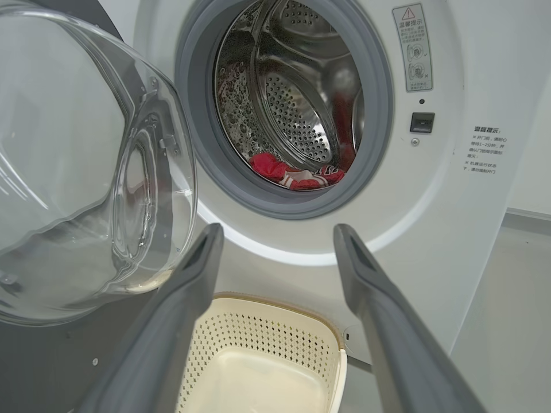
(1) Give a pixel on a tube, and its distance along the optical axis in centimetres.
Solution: not found
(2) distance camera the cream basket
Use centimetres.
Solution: 51.5 cm
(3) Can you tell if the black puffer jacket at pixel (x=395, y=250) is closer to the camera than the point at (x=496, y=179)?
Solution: no black puffer jacket in this image
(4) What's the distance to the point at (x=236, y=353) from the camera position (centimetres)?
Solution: 53.0 cm
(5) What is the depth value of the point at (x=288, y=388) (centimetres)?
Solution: 47.4 cm
